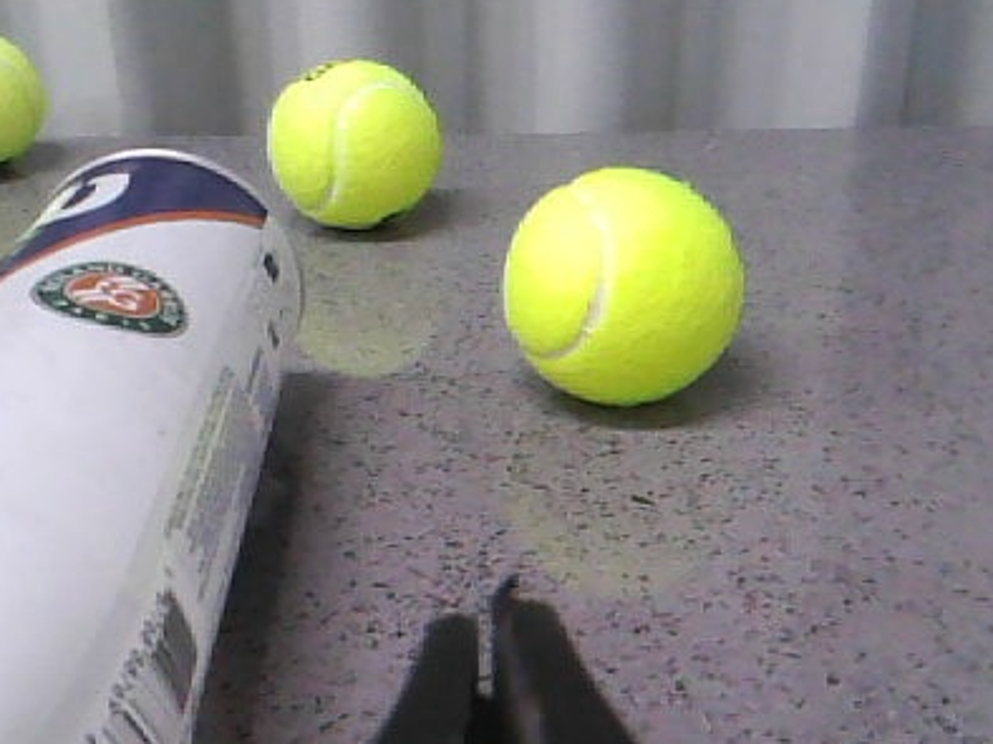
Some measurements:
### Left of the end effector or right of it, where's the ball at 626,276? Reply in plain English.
The answer is right.

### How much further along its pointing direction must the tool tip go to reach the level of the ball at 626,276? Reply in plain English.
The ball at 626,276: 8.0in.

